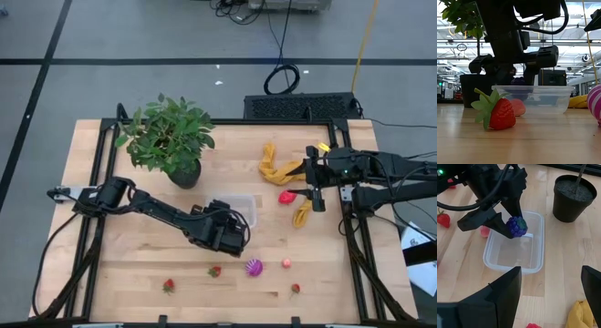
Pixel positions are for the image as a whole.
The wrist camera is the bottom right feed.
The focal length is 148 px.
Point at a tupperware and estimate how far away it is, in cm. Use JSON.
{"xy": [527, 257], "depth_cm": 36.7}
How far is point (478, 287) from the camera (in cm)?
30.7
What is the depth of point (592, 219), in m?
0.489
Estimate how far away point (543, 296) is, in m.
0.319
